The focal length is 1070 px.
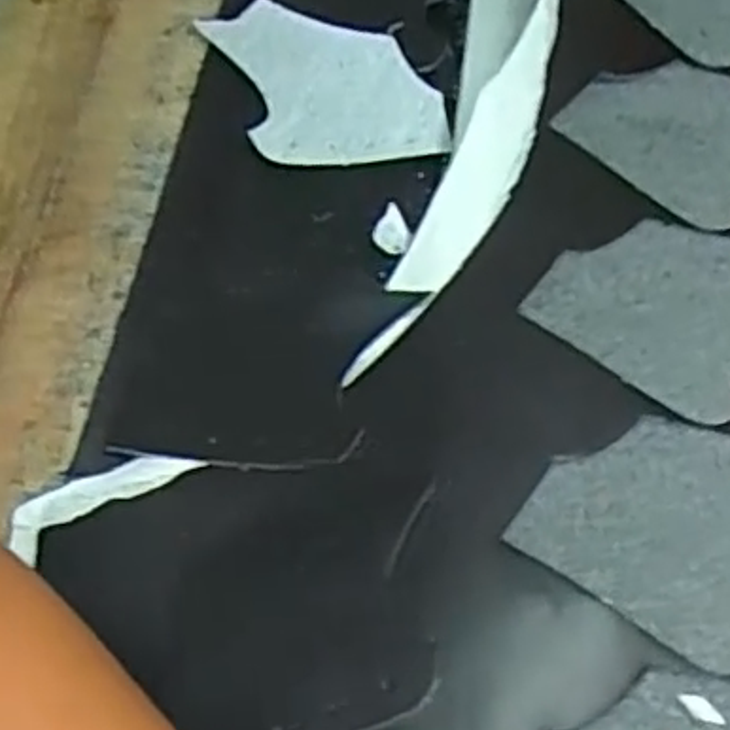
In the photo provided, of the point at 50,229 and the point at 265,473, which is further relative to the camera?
the point at 50,229

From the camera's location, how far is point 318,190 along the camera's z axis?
1.822 feet

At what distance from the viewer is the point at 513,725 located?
38.7 centimetres

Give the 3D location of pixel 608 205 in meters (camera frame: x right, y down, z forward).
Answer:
(0.116, -0.076, 0.511)

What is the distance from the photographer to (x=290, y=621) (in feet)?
1.346

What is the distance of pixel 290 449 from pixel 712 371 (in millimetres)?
189

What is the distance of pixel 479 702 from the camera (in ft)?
1.281

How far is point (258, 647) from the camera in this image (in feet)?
1.331

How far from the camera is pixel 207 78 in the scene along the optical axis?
1.851 ft

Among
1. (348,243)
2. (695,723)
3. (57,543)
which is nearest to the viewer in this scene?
(695,723)

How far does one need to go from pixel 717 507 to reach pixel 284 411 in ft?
0.610

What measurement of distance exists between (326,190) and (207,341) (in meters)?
0.116

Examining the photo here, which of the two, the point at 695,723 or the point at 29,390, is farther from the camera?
the point at 29,390

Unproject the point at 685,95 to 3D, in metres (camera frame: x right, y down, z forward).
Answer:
(0.165, -0.139, 0.550)

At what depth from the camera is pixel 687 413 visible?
1.511ft

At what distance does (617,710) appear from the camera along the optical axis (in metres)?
0.391

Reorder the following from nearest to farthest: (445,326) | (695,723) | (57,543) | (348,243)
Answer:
1. (695,723)
2. (57,543)
3. (445,326)
4. (348,243)

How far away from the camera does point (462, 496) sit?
0.434 metres

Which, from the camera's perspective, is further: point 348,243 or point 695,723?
point 348,243

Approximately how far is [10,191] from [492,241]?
0.716 feet

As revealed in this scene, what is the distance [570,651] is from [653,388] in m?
0.127

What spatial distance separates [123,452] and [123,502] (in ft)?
0.081

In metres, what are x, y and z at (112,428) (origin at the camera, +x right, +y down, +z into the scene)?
(-0.107, 0.027, 0.460)
